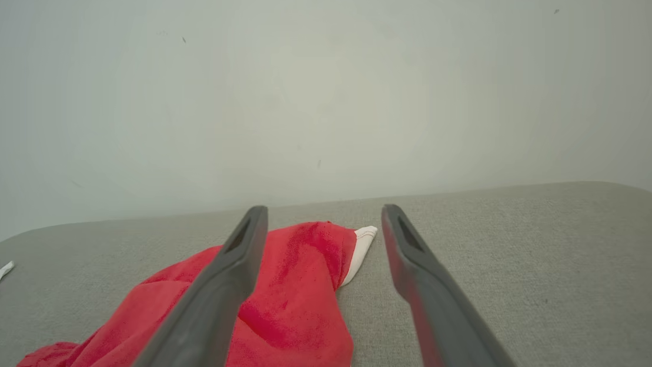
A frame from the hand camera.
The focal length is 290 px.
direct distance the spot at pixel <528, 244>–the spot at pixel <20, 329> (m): 0.493
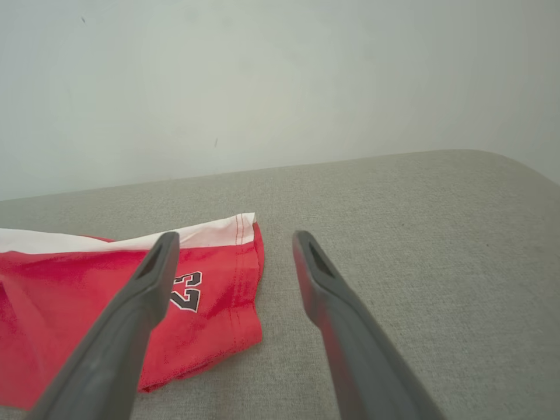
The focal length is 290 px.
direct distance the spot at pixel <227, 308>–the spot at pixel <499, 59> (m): 0.592
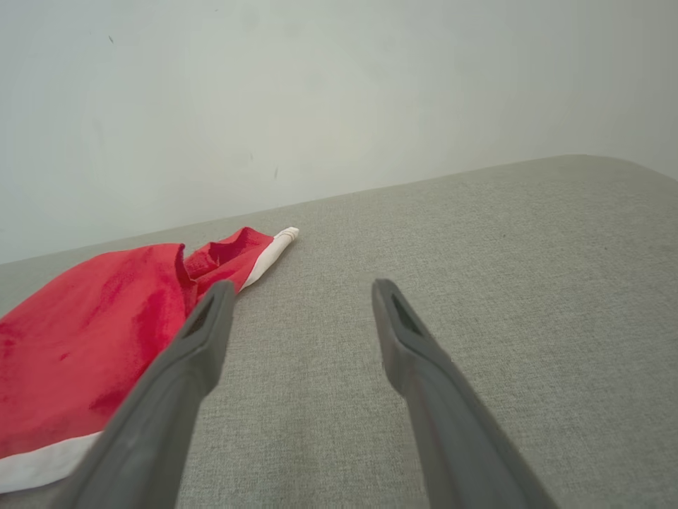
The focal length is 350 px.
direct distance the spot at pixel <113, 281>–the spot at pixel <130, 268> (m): 0.014
